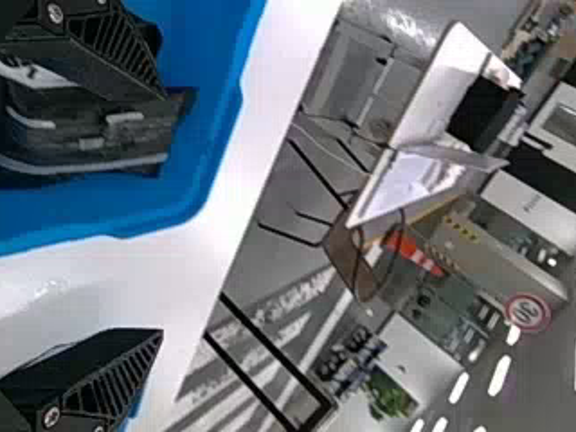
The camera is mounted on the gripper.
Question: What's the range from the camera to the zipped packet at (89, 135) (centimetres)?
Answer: 24.1 cm

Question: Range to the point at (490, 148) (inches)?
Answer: 49.4 in

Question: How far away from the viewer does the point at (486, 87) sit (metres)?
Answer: 1.187 m

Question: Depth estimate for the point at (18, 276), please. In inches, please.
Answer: 13.5 in

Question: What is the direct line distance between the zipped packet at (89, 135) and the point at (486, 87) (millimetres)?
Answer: 1257 mm

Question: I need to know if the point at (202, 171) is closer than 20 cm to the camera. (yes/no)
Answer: no

